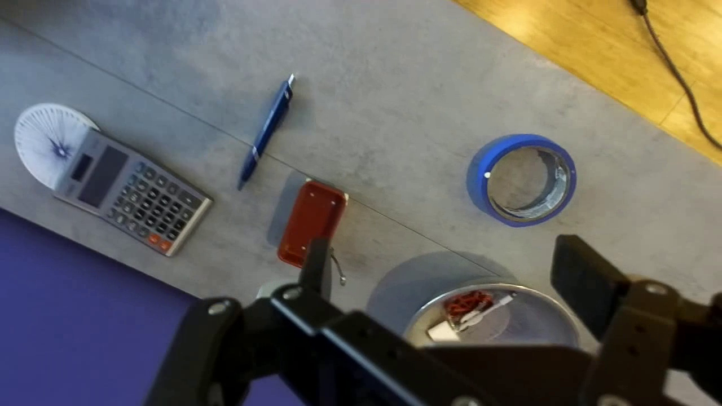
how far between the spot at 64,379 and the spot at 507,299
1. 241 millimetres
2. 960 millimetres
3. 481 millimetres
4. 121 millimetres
3.

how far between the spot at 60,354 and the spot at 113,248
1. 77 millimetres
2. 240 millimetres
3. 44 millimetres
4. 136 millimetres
4.

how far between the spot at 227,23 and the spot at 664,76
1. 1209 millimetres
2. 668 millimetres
1.

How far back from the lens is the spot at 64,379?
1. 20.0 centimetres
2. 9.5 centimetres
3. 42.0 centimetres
3.

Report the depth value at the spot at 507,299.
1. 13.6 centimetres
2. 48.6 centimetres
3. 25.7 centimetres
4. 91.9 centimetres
2.

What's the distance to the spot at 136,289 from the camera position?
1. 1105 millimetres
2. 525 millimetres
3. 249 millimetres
2.

